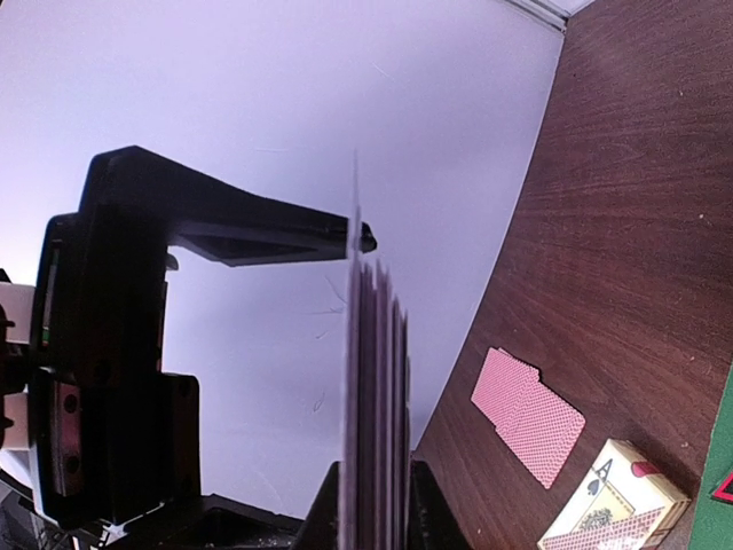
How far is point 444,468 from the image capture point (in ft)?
1.337

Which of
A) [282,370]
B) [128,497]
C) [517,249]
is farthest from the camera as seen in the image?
[282,370]

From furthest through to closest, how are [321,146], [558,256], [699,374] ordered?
[321,146] → [558,256] → [699,374]

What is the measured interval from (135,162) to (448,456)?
429mm

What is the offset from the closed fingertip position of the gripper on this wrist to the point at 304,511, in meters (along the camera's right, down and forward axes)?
(-0.121, 0.366, 0.498)

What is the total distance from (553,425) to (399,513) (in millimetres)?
253

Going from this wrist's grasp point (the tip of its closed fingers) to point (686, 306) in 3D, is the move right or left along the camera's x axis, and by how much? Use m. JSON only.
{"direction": "right", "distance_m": 0.191}

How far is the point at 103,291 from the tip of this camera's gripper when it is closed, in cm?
9.3

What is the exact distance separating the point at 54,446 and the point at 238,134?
0.451 meters

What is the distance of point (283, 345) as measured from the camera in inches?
20.60

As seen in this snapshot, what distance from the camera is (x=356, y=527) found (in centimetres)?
6.3

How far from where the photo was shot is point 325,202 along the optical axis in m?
0.490

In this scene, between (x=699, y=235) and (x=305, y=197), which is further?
(x=305, y=197)

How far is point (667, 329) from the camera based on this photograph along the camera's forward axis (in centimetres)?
19.4

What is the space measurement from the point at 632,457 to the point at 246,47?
0.578 meters

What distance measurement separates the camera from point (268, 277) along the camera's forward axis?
0.502m

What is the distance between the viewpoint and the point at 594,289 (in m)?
0.277

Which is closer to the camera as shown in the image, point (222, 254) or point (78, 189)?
point (222, 254)

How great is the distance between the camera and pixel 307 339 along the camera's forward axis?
1.722ft

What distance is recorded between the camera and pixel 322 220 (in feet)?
0.346

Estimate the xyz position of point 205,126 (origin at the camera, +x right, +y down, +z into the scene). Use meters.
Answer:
(-0.218, -0.191, 0.453)

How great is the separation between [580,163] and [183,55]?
506 millimetres

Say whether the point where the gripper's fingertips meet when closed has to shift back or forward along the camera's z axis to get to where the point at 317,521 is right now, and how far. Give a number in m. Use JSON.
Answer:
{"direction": "back", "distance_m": 0.028}

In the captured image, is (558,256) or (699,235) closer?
(699,235)

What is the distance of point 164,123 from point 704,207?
0.578 m

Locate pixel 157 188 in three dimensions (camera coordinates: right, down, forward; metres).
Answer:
(-0.060, -0.023, 0.095)

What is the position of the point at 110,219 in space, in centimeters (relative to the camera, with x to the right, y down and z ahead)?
(-7.7, -1.6, 9.6)
